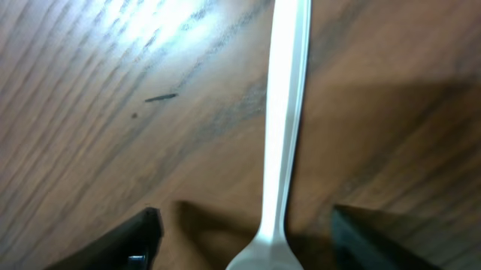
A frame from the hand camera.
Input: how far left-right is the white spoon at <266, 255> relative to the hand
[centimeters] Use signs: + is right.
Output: 1.0
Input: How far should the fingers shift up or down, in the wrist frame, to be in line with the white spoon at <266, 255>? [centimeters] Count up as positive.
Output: -1.0
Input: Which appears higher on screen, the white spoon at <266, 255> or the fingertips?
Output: the fingertips
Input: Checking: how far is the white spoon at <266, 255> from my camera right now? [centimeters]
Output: 9.3
